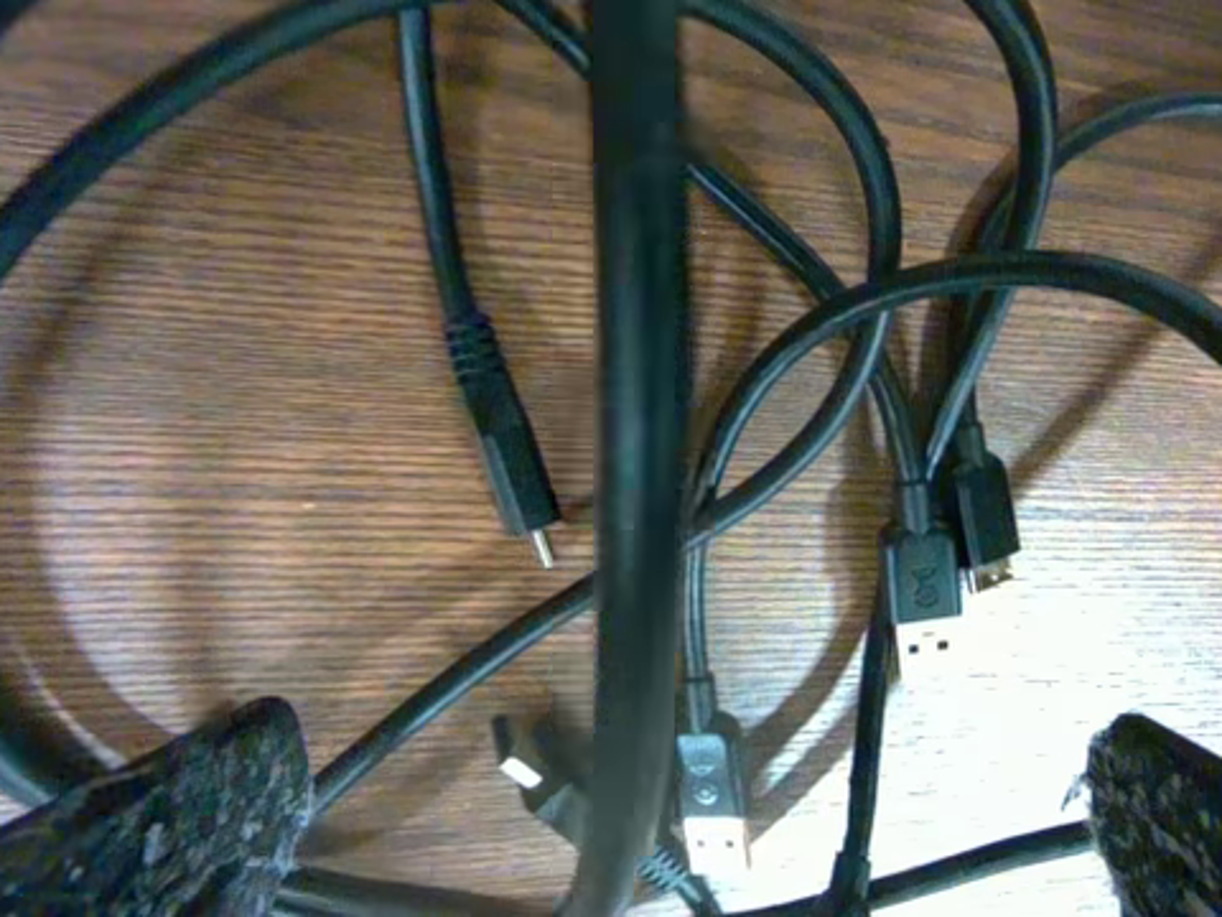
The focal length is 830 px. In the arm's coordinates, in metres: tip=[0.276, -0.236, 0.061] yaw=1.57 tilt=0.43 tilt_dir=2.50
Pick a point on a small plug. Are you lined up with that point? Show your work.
Small plug: pixel (507, 447)
Spot straight below the gripper: (618, 588)
Error right in the image ≈ -0.021 m
Error up in the image ≈ 0.029 m
Image right, in the arm's axes = (cos(yaw), sin(yaw)) = (cos(1.57), sin(1.57)) = (0.001, 1.000)
Image up, in the arm's axes = (-sin(yaw), cos(yaw)) = (-1.000, 0.001)
Move = error right × image right + error up × image up = -0.021 × (0.001, 1.000) + 0.029 × (-1.000, 0.001) = (-0.029, -0.021) m
New position = tip + move = (0.276, -0.236) + (-0.029, -0.021) = (0.247, -0.257) m
Distance to move = √((-0.029)² + (-0.021)²) = 0.036 m
Lined up (within 0.02 m)? 0.036 ≥ 0.02, so no
